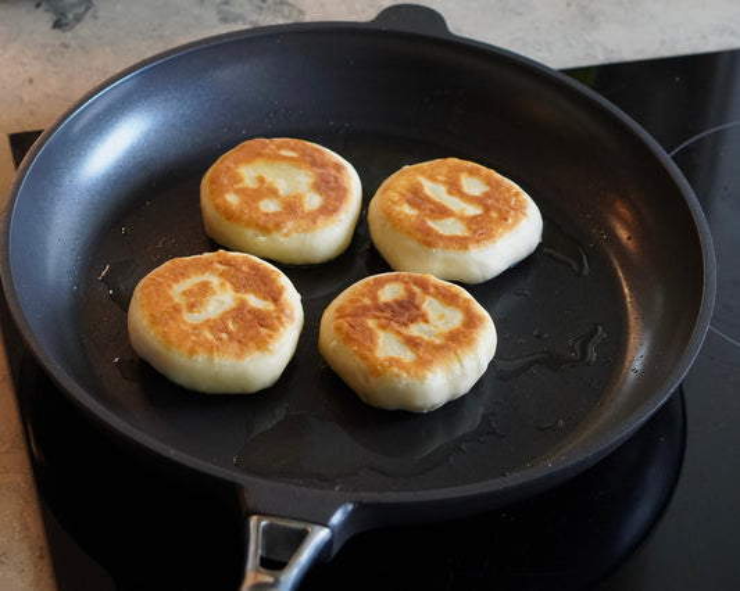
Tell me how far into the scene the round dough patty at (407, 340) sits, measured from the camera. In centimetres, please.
66.6cm.
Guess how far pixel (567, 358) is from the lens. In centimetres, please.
69.4cm.
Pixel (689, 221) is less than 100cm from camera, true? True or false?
True.
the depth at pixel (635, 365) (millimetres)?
691mm.
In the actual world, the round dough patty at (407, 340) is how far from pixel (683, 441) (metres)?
0.123m.
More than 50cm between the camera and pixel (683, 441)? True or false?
True.
